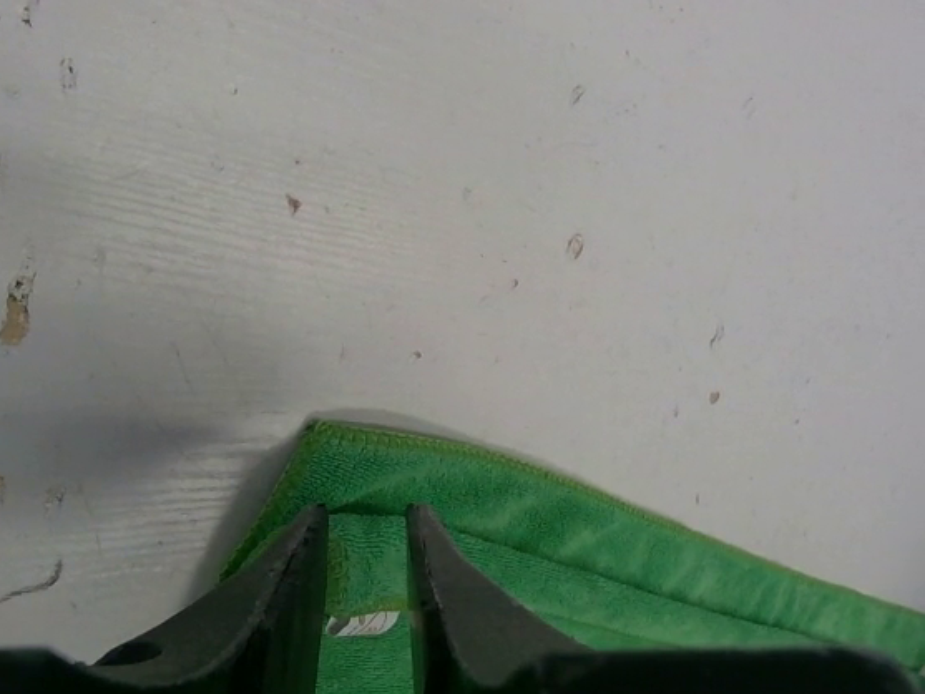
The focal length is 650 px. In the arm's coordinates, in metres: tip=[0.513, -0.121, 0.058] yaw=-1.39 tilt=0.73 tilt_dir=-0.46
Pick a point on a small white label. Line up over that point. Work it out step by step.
Small white label: pixel (372, 623)
Spot straight below the gripper: (308, 457)
Offset right in the picture ≈ 0.023 m
Offset up in the picture ≈ -0.064 m
Picture right, in the arm's axes = (cos(yaw), sin(yaw)) = (cos(-1.39), sin(-1.39)) = (0.180, -0.984)
Picture up, in the arm's axes = (-sin(yaw), cos(yaw)) = (0.984, 0.180)
Move = offset right × picture right + offset up × picture up = 0.023 × (0.180, -0.984) + (-0.064) × (0.984, 0.180) = (-0.059, -0.034) m
Target = tip + move = (0.513, -0.121) + (-0.059, -0.034) = (0.454, -0.155) m
Length of the move = √((-0.059)² + (-0.034)²) = 0.068 m
Lined up to begin with (within 0.02 m)? 0.068 ≥ 0.02, so no
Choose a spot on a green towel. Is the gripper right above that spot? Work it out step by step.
Green towel: pixel (616, 573)
Spot straight below the gripper: (308, 457)
Offset right in the picture ≈ 0.137 m
Offset up in the picture ≈ -0.078 m
Picture right, in the arm's axes = (cos(yaw), sin(yaw)) = (cos(-1.39), sin(-1.39)) = (0.180, -0.984)
Picture up, in the arm's axes = (-sin(yaw), cos(yaw)) = (0.984, 0.180)
Move = offset right × picture right + offset up × picture up = 0.137 × (0.180, -0.984) + (-0.078) × (0.984, 0.180) = (-0.052, -0.149) m
Target = tip + move = (0.513, -0.121) + (-0.052, -0.149) = (0.461, -0.270) m
Length of the move = √((-0.052)² + (-0.149)²) = 0.158 m
Lined up (within 0.02 m)? 0.158 ≥ 0.02, so no
